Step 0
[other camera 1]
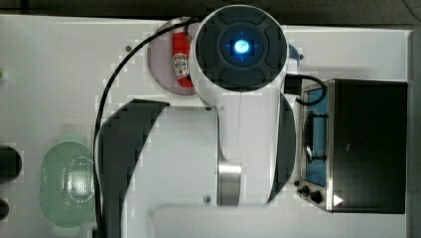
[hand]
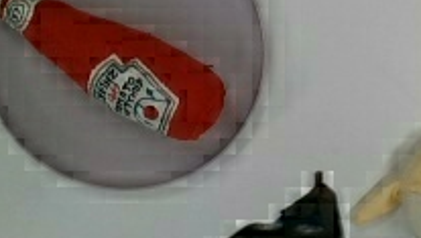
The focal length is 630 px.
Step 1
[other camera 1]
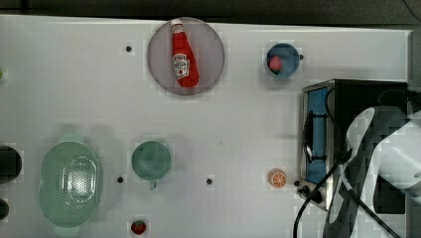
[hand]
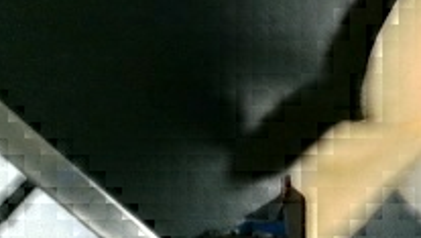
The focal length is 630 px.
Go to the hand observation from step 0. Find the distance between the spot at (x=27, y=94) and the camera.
0.59 m
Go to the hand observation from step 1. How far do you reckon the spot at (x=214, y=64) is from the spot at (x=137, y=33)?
0.03 m
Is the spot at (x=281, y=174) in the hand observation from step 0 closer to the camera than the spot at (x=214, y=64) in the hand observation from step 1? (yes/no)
no
